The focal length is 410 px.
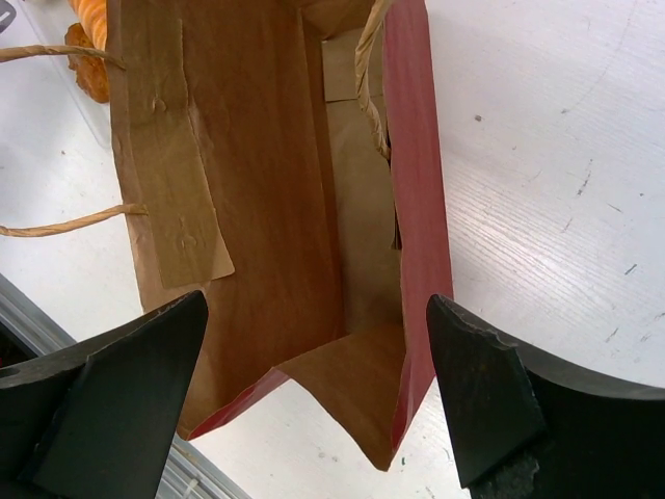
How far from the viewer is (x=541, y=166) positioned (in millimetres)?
372

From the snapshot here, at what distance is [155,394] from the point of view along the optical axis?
0.350ft

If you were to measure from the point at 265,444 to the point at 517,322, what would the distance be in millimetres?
307

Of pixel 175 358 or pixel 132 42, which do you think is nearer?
pixel 175 358

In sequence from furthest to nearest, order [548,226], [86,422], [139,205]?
[548,226] > [139,205] > [86,422]

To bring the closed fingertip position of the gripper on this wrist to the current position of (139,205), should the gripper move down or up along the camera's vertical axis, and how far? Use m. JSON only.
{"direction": "up", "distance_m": 0.041}

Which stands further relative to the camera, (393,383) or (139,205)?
(393,383)

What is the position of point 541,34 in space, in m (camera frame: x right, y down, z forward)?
(0.192, -0.202, 0.369)

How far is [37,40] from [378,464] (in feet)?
2.315

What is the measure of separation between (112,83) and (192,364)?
0.144m

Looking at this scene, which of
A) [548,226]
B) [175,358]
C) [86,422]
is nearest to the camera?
[86,422]

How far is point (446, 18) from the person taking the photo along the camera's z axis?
394 mm

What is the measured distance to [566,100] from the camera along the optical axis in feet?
1.195

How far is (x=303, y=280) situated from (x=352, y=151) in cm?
16.4

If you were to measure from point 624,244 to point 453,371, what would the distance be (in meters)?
0.326

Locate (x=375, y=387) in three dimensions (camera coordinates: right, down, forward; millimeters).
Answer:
(22, 66, 205)

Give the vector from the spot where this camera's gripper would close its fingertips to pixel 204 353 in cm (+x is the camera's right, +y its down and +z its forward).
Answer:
(-5.7, 3.2, 5.0)

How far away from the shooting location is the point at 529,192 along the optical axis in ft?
1.233

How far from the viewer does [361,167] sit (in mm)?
422

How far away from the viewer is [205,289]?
210mm

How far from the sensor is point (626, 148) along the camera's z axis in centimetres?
35.1

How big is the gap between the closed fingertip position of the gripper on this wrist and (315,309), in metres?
0.204

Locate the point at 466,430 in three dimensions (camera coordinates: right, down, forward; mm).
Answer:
(35, 46, 106)

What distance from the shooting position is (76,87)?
1.774ft

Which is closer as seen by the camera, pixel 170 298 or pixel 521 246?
pixel 170 298

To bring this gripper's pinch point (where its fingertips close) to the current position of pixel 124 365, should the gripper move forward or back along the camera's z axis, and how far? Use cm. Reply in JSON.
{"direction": "back", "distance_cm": 5.9}
